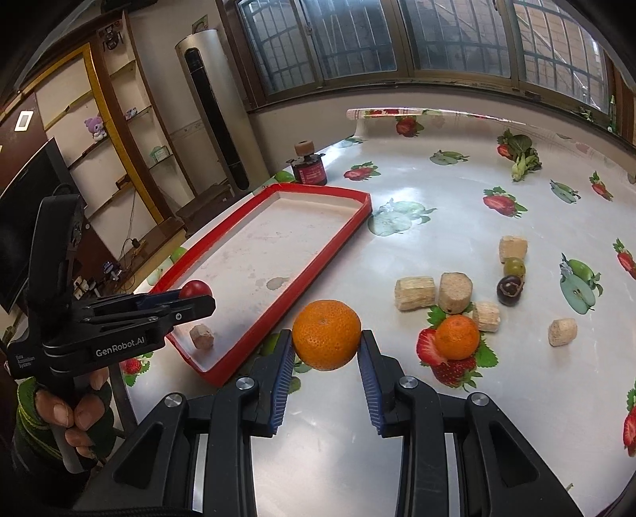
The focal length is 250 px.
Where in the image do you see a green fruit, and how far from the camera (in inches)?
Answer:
(514, 267), 7 in
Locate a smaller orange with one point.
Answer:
(457, 337)
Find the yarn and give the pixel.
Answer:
yarn not found
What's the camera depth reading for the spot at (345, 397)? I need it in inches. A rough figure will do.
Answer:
7
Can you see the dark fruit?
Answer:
yes
